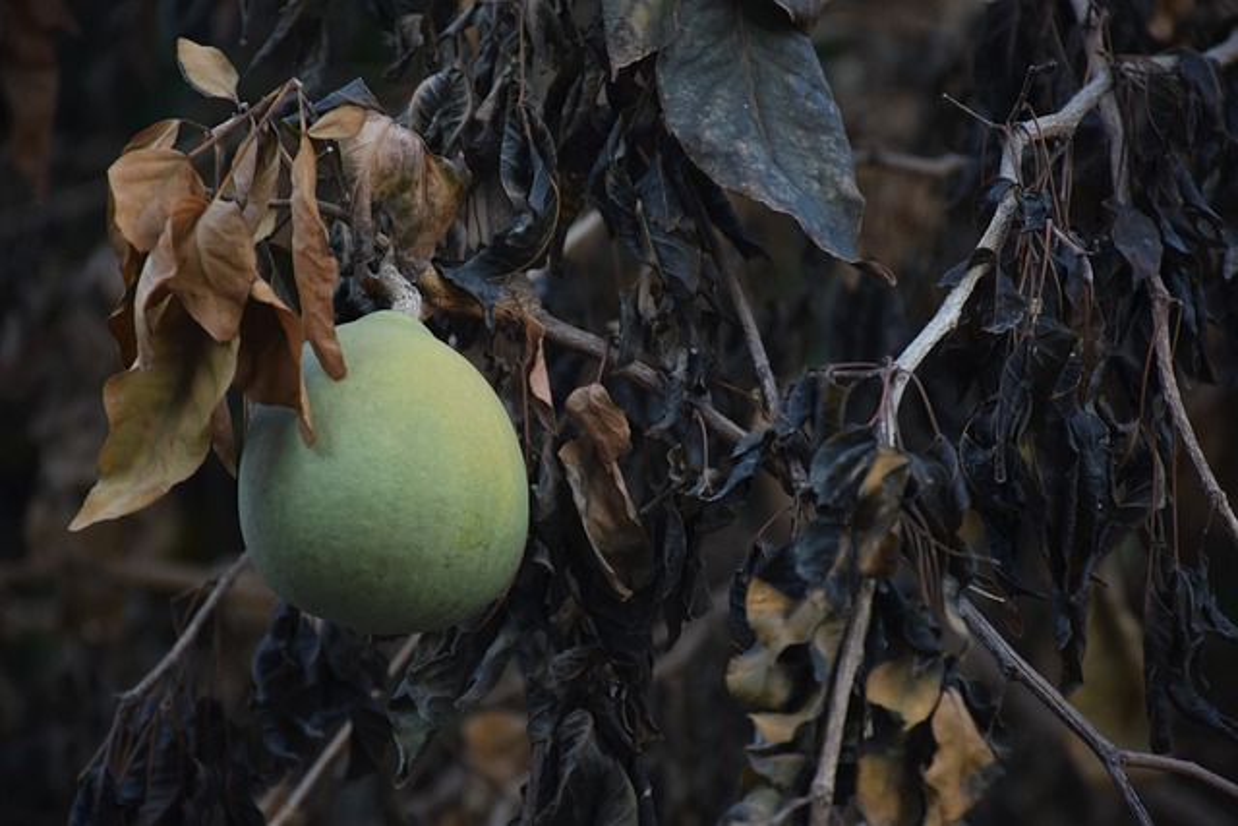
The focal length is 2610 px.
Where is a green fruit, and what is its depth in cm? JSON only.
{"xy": [387, 486], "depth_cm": 78.6}
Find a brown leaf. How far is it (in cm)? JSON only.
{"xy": [314, 264], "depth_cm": 78.5}
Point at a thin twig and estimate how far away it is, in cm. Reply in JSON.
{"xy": [188, 631], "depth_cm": 104.3}
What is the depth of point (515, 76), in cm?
93.8
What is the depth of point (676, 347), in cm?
92.9
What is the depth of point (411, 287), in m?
0.868
